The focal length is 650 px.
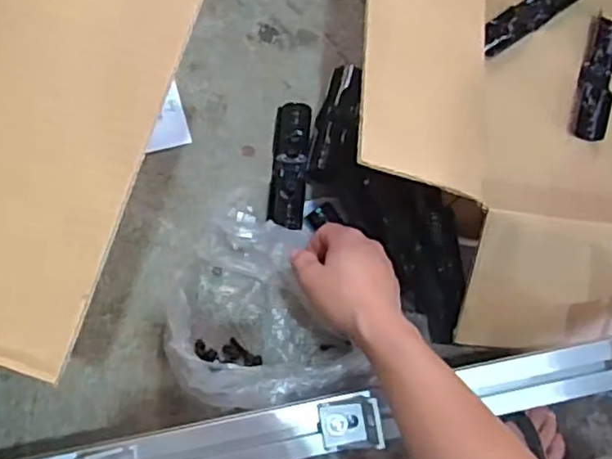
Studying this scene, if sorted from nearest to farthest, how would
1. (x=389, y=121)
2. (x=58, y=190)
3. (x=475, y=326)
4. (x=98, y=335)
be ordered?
(x=58, y=190)
(x=389, y=121)
(x=475, y=326)
(x=98, y=335)

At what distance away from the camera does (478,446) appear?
1.264 ft

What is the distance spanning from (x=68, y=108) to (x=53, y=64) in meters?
0.032

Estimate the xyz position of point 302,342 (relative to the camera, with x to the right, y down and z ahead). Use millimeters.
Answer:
(-4, 116, 659)

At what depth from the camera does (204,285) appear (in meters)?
0.652

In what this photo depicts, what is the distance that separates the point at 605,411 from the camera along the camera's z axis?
679 millimetres

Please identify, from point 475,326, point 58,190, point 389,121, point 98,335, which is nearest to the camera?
point 58,190

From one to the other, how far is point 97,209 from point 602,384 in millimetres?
431

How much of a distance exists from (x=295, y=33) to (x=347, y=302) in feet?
1.162

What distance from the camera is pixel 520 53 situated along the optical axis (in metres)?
0.663

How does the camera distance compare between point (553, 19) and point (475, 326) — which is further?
point (553, 19)

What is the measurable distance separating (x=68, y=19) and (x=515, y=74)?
0.438m

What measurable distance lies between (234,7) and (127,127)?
428 mm

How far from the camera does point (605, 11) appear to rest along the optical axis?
0.672m

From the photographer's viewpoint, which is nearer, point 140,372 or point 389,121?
point 389,121

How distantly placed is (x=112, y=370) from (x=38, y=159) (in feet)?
1.040

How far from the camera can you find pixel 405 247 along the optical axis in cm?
62.9

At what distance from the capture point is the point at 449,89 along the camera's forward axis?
22.06 inches

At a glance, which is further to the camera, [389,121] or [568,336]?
[568,336]

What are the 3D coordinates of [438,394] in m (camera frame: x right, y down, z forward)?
(0.086, 0.108, 0.422)

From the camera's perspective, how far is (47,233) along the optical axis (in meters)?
0.358

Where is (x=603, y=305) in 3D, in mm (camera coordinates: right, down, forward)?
(271, 71, 602)

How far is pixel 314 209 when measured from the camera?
26.51 inches
